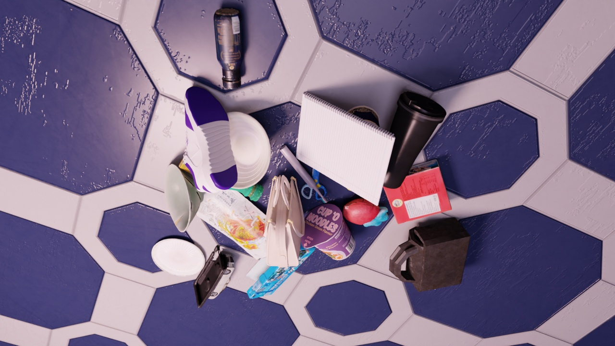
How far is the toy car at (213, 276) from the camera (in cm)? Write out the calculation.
Opposite edges: (229, 253), (197, 307)
Actual size ≈ 18.5 cm
Size in pixels = √((229 - 197)² + (307 - 253)²) = 63 px
Focal length ≈ 440 px
Distance from the camera = focal length · actual size / size in pixels = 440 · 18.5 / 63 = 129.2 cm
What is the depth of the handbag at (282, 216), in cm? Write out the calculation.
Opposite edges: (284, 175), (284, 267)
Actual size ≈ 22.4 cm
Size in pixels = 267 - 175 = 92 px
Distance from the camera = focal length · actual size / size in pixels = 440 · 22.4 / 92 = 107.1 cm
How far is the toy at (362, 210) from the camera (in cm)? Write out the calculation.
Opposite edges: (344, 205), (385, 220)
Actual size ≈ 11.6 cm
Size in pixels = √((385 - 344)² + (220 - 205)²) = 44 px
Distance from the camera = focal length · actual size / size in pixels = 440 · 11.6 / 44 = 116.0 cm
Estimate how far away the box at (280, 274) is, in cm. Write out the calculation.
Opposite edges: (251, 299), (303, 247)
Actual size ≈ 21.3 cm
Size in pixels = √((303 - 251)² + (299 - 247)²) = 74 px
Distance from the camera = focal length · actual size / size in pixels = 440 · 21.3 / 74 = 126.6 cm
